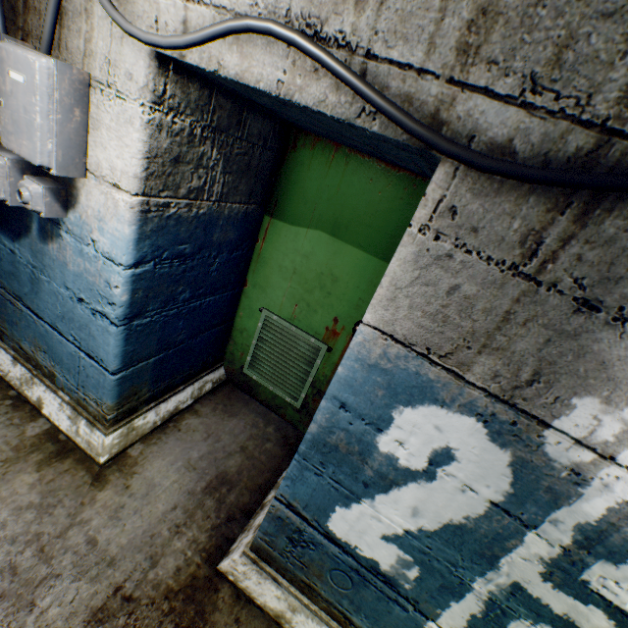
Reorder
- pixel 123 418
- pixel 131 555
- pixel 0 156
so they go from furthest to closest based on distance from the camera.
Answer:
pixel 123 418 > pixel 131 555 > pixel 0 156

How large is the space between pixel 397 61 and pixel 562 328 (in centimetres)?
80

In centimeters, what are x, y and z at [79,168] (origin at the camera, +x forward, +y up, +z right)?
(135, 63, -101)

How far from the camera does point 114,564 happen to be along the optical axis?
1.53 m

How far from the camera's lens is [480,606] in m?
1.14

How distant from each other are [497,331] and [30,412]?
265cm

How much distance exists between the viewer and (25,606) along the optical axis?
51.9 inches

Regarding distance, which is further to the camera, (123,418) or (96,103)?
(123,418)

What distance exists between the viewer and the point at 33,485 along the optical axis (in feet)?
5.54

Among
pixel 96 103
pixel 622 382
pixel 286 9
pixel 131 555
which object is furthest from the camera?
pixel 131 555

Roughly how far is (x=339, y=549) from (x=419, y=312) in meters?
1.12

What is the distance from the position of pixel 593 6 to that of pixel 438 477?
1.25 metres

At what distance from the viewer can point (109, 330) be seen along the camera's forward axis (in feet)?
5.36

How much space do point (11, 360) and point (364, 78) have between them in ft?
8.94

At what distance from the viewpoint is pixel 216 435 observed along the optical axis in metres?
2.35

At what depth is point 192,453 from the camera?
216 centimetres

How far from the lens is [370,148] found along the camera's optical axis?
4.62 feet

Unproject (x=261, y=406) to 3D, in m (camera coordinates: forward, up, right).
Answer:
(2.76, -0.81, -0.46)

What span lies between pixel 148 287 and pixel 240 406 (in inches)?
55.5

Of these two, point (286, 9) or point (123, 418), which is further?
point (123, 418)

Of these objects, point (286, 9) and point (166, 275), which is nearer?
point (286, 9)

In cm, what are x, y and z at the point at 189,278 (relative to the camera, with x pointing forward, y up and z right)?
(189, 22, -75)

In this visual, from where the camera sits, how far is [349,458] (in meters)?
1.21
